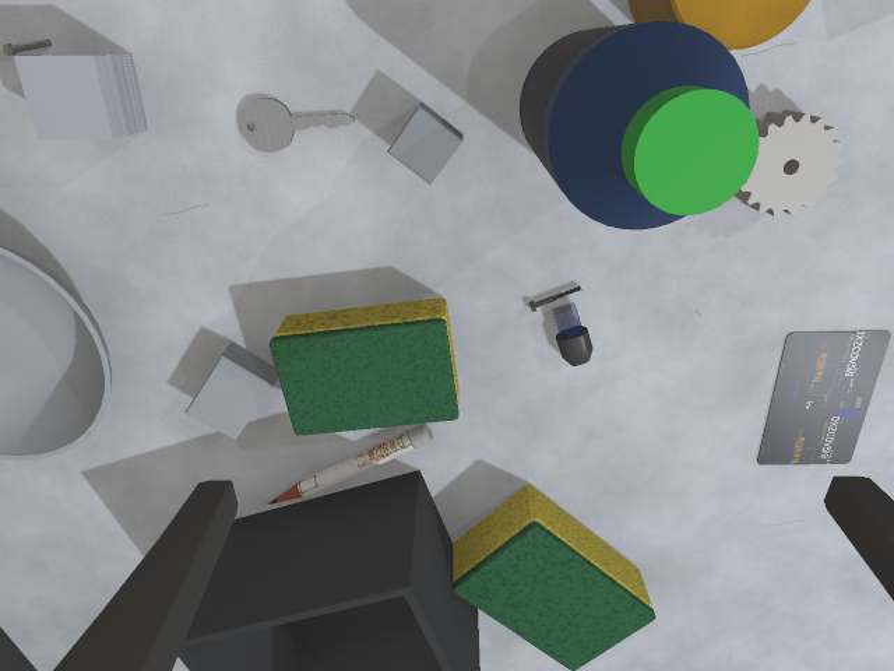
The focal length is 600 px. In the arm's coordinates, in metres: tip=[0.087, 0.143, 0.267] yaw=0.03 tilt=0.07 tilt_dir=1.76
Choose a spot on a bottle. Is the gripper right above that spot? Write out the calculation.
Bottle: at (640, 122)
Going straight down, the gripper lands at: (477, 169)
Offset right in the picture ≈ 0.036 m
Offset up in the picture ≈ 0.035 m
Picture right, in the arm's axes = (cos(yaw), sin(yaw)) = (cos(0.03), sin(0.03)) = (1.000, 0.030)
Picture up, in the arm's axes = (-sin(yaw), cos(yaw)) = (-0.030, 1.000)
Move = offset right * picture right + offset up * picture up = 0.036 * (1.000, 0.030) + 0.035 * (-0.030, 1.000) = (0.035, 0.036) m
Target = tip + move = (0.087, 0.143) + (0.035, 0.036) = (0.122, 0.179) m
Length of the move = sqrt(0.035^2 + 0.036^2) = 0.050 m
Lined up (within 0.02 m)? 0.050 >= 0.02, so no
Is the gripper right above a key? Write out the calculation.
Key: at (281, 123)
Going straight down, the gripper lands at: (477, 169)
Offset right in the picture ≈ -0.088 m
Offset up in the picture ≈ 0.022 m
Picture right, in the arm's axes = (cos(yaw), sin(yaw)) = (cos(0.03), sin(0.03)) = (1.000, 0.030)
Picture up, in the arm's axes = (-sin(yaw), cos(yaw)) = (-0.030, 1.000)
Move = offset right * picture right + offset up * picture up = -0.088 * (1.000, 0.030) + 0.022 * (-0.030, 1.000) = (-0.089, 0.019) m
Target = tip + move = (0.087, 0.143) + (-0.089, 0.019) = (-0.002, 0.162) m
Length of the move = sqrt((-0.089)^2 + 0.019^2) = 0.091 m
Lined up (within 0.02 m)? 0.091 >= 0.02, so no
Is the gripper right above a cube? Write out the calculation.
Cube: at (426, 143)
Going straight down, the gripper lands at: (477, 169)
Offset right in the picture ≈ -0.023 m
Offset up in the picture ≈ 0.015 m
Picture right, in the arm's axes = (cos(yaw), sin(yaw)) = (cos(0.03), sin(0.03)) = (1.000, 0.030)
Picture up, in the arm's axes = (-sin(yaw), cos(yaw)) = (-0.030, 1.000)
Move = offset right * picture right + offset up * picture up = -0.023 * (1.000, 0.030) + 0.015 * (-0.030, 1.000) = (-0.023, 0.014) m
Target = tip + move = (0.087, 0.143) + (-0.023, 0.014) = (0.064, 0.157) m
Length of the move = sqrt((-0.023)^2 + 0.014^2) = 0.027 m
Lined up (within 0.02 m)? 0.027 >= 0.02, so no
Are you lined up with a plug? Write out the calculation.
Plug: at (572, 336)
Going straight down, the gripper lands at: (477, 169)
Offset right in the picture ≈ 0.050 m
Offset up in the picture ≈ -0.082 m
Picture right, in the arm's axes = (cos(yaw), sin(yaw)) = (cos(0.03), sin(0.03)) = (1.000, 0.030)
Picture up, in the arm's axes = (-sin(yaw), cos(yaw)) = (-0.030, 1.000)
Move = offset right * picture right + offset up * picture up = 0.050 * (1.000, 0.030) + (-0.082) * (-0.030, 1.000) = (0.052, -0.081) m
Target = tip + move = (0.087, 0.143) + (0.052, -0.081) = (0.139, 0.062) m
Length of the move = sqrt(0.052^2 + (-0.081)^2) = 0.096 m
Lined up (within 0.02 m)? 0.096 >= 0.02, so no
